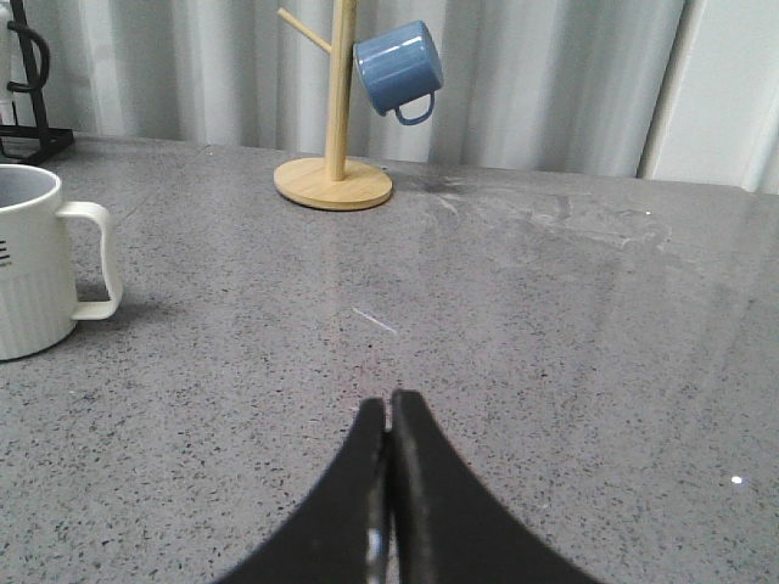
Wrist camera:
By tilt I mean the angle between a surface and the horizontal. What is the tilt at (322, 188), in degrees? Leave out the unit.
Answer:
3
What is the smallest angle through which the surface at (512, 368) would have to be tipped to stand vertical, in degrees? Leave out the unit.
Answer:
90
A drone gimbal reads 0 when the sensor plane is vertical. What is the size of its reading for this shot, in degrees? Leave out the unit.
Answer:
30
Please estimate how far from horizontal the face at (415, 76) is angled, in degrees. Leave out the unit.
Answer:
78
